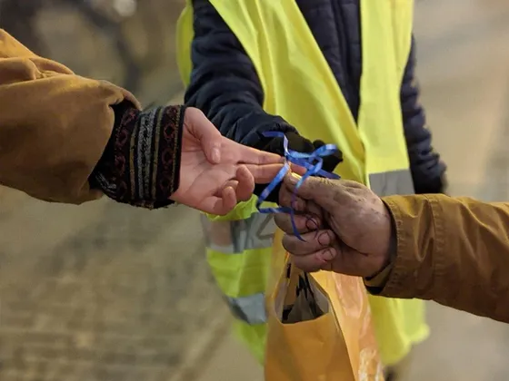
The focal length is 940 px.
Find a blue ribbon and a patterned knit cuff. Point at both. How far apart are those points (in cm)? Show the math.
Blue ribbon: at (299, 161), depth ≈ 85.3 cm
Patterned knit cuff: at (142, 156), depth ≈ 80.3 cm
Offset across the image ≈ 13.6 cm
Depth offset = 85.3 − 80.3 = 5.0 cm
Distance = √(offset across the image² + depth offset²) = √(13.6² + 5.0²) = 14.5 cm
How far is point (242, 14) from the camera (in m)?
0.906
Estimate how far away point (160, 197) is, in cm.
82.4
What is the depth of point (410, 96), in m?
1.028
